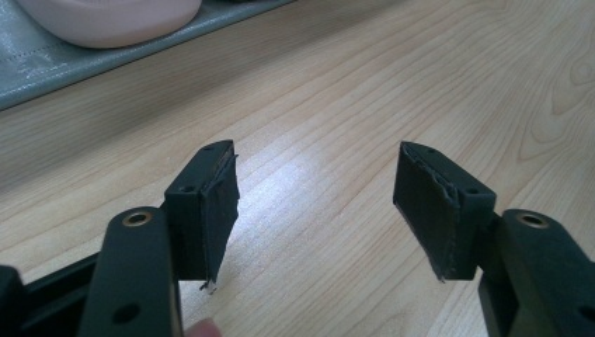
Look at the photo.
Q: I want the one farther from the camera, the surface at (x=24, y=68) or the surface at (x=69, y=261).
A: Between the surface at (x=24, y=68) and the surface at (x=69, y=261), the one lying at greater depth is the surface at (x=24, y=68).
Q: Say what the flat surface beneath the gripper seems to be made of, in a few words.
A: Wood or wood laminate
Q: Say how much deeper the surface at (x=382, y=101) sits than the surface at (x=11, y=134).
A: From the viewpoint, the surface at (x=382, y=101) is farther than the surface at (x=11, y=134) by approximately 6.1 centimetres.
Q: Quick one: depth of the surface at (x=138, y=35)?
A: In this image, the depth of the surface at (x=138, y=35) is roughly 16.2 centimetres.
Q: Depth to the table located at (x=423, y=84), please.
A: The camera sees the table located at (x=423, y=84) at a depth of 22.4 centimetres.
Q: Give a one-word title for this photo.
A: Gripper
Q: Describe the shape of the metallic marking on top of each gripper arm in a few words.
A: Small brassy ring
